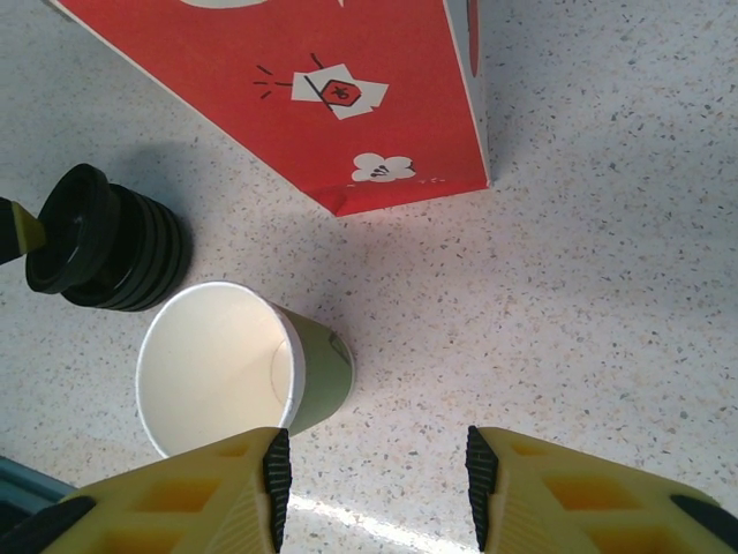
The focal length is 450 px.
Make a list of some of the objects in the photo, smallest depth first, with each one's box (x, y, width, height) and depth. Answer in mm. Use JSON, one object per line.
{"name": "red cardboard box", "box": [55, 0, 434, 215], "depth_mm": 196}
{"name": "green paper cup", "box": [136, 282, 218, 175], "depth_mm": 269}
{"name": "black plastic lid", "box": [27, 164, 93, 130], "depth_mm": 311}

